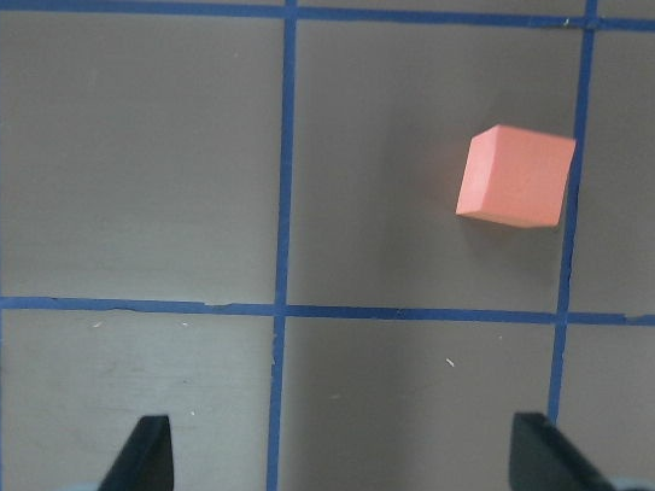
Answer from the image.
the orange block position wrt fingertips ... right 13.9 centimeters, up 6.7 centimeters, forward 27.1 centimeters
